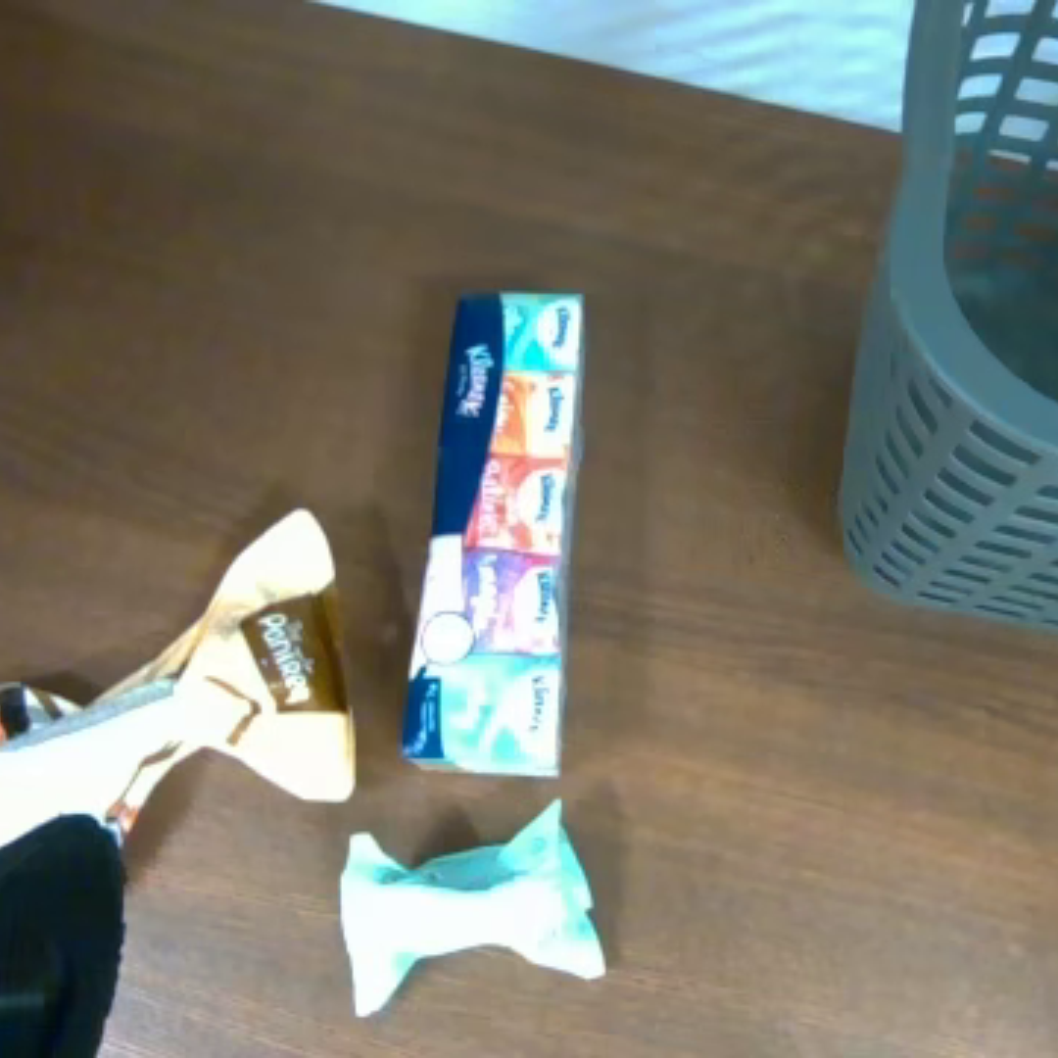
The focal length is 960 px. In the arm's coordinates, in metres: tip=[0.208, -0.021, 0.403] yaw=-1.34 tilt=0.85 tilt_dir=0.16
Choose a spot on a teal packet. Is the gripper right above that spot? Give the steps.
Teal packet: pixel (474, 903)
Where the gripper would land: (589, 915)
Gap right in the image ~ -0.052 m
Gap up in the image ~ 0.004 m
Image right, in the arm's axes = (cos(yaw), sin(yaw)) = (cos(-1.34), sin(-1.34)) = (0.229, -0.973)
Image up, in the arm's axes = (-sin(yaw), cos(yaw)) = (0.973, 0.229)
Move = gap right * image right + gap up * image up = -0.052 * (0.229, -0.973) + 0.004 * (0.973, 0.229) = (-0.008, 0.052) m
Goal = tip + move = (0.208, -0.021) + (-0.008, 0.052) = (0.200, 0.031) m
Distance to move = sqrt((-0.008)**2 + 0.052**2) = 0.053 m
Lined up (within 0.02 m)? 0.053 >= 0.02, so no
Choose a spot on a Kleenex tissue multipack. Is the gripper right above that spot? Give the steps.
Kleenex tissue multipack: pixel (498, 527)
Where the gripper would land: (589, 915)
Gap right in the image ~ -0.053 m
Gap up in the image ~ 0.186 m
Image right, in the arm's axes = (cos(yaw), sin(yaw)) = (cos(-1.34), sin(-1.34)) = (0.229, -0.973)
Image up, in the arm's axes = (-sin(yaw), cos(yaw)) = (0.973, 0.229)
Move = gap right * image right + gap up * image up = -0.053 * (0.229, -0.973) + 0.186 * (0.973, 0.229) = (0.169, 0.094) m
Goal = tip + move = (0.208, -0.021) + (0.169, 0.094) = (0.377, 0.073) m
Distance to move = sqrt(0.169**2 + 0.094**2) = 0.193 m
Lined up (within 0.02 m)? 0.193 >= 0.02, so no
